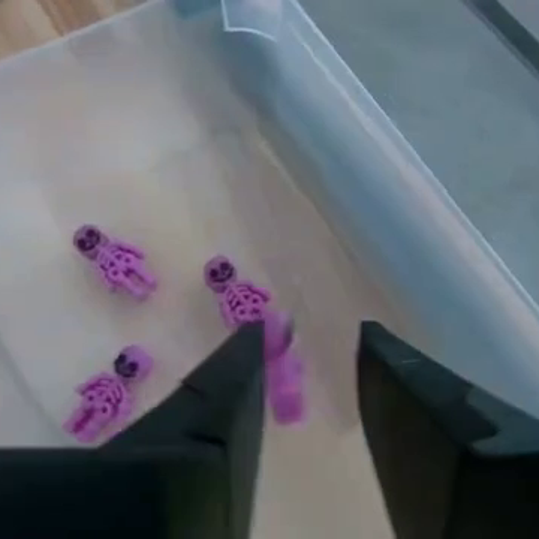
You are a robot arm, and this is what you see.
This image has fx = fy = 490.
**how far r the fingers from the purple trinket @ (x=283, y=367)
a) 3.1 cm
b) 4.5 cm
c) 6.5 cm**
c)

